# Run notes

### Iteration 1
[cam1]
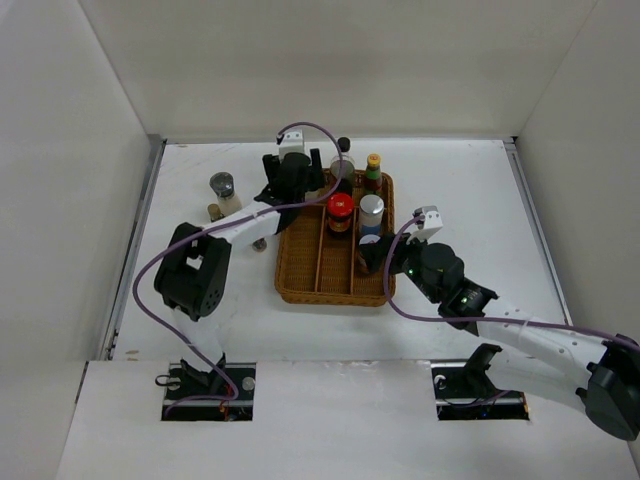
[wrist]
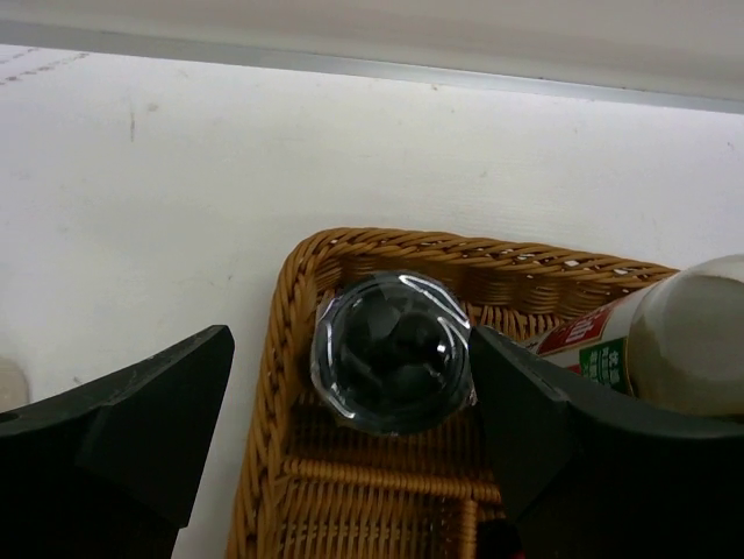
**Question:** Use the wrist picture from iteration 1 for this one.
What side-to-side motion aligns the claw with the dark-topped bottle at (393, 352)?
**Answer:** right: 0.016 m


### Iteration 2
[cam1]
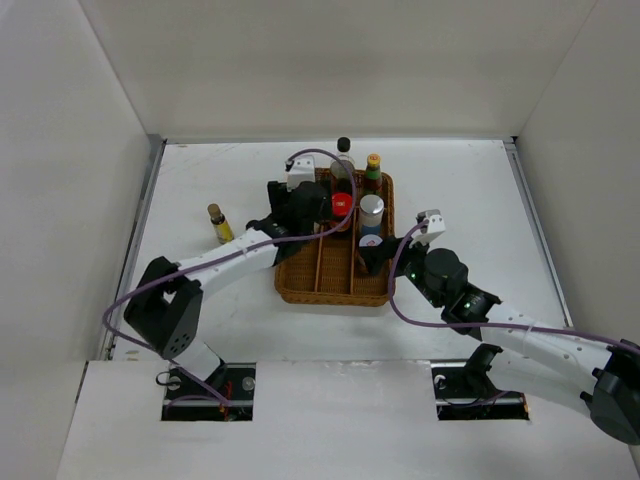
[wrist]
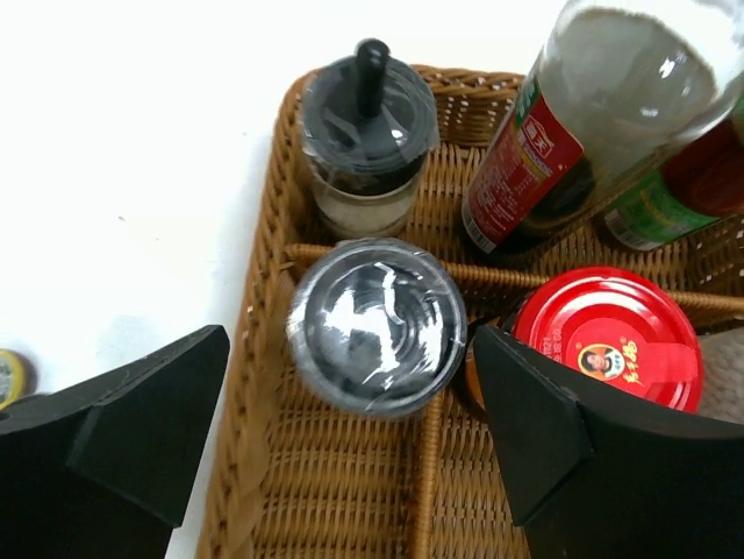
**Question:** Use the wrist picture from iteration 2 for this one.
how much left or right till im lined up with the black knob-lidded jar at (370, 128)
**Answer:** right: 0.008 m

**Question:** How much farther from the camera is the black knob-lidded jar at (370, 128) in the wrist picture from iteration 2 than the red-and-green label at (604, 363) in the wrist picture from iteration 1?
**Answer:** 0.059 m

